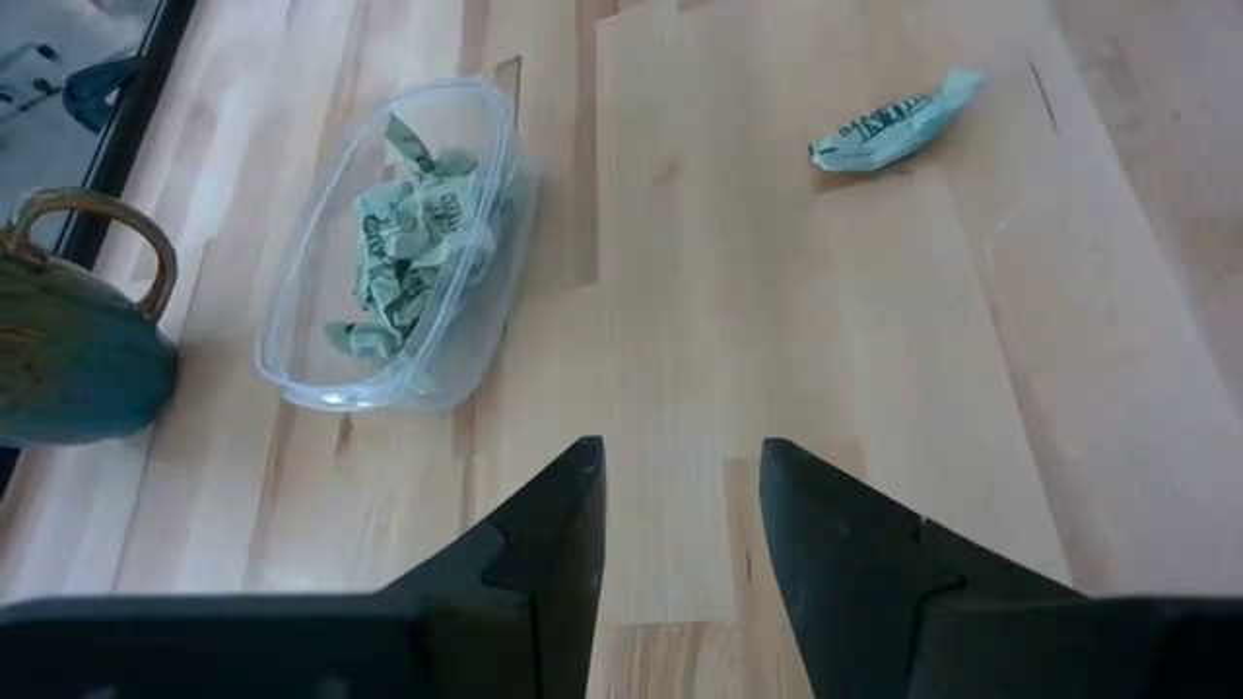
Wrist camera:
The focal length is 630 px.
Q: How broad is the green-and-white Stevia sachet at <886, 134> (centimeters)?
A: 1.8 centimeters
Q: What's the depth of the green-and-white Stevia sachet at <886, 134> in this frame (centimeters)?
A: 21.9 centimeters
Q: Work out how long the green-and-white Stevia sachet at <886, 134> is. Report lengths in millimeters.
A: 57 millimeters
